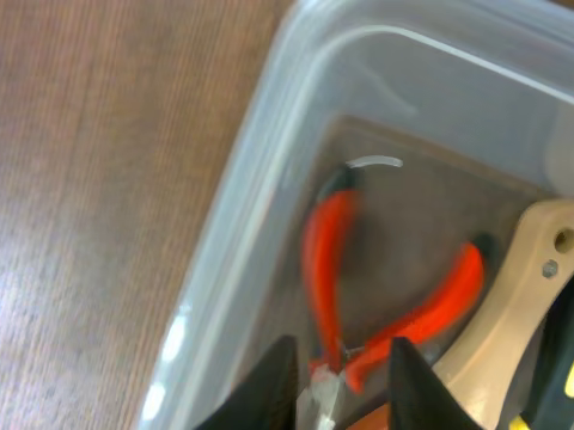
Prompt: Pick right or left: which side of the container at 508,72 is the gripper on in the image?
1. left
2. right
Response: 1.

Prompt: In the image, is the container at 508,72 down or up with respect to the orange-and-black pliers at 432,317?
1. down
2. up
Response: 2.

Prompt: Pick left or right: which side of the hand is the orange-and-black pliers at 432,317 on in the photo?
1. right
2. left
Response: 1.

